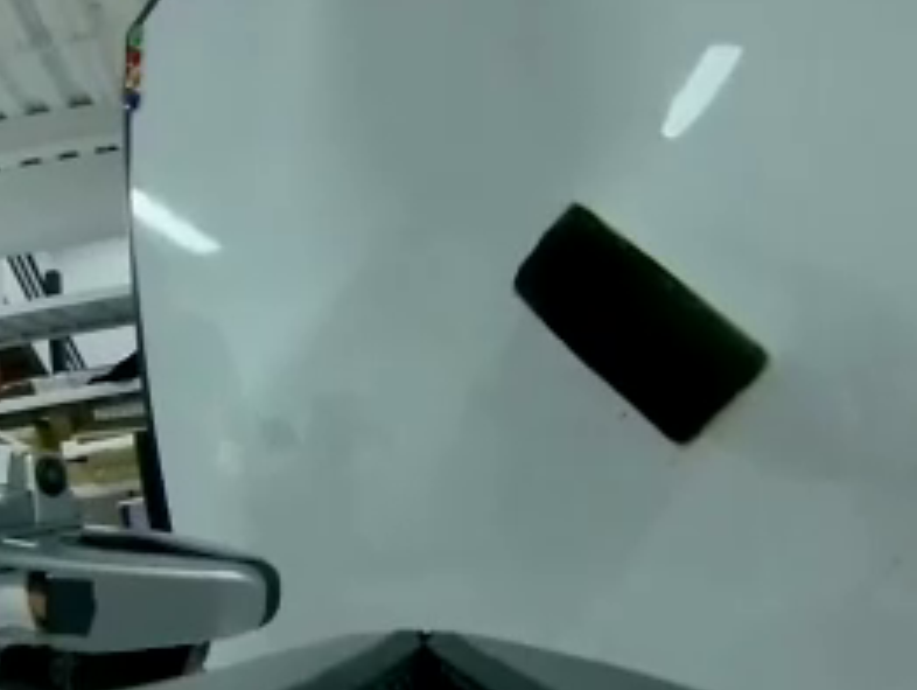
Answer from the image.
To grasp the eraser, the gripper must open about 0.06 meters.
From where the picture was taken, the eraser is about 0.24 meters away.
